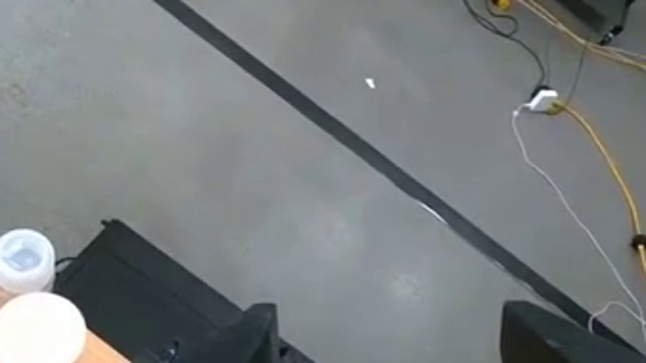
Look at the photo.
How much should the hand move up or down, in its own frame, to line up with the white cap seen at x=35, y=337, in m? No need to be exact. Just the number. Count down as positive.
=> 0.10
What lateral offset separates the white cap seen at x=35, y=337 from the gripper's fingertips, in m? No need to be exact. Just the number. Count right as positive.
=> -0.16
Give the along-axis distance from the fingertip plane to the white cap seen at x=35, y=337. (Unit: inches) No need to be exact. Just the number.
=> 7
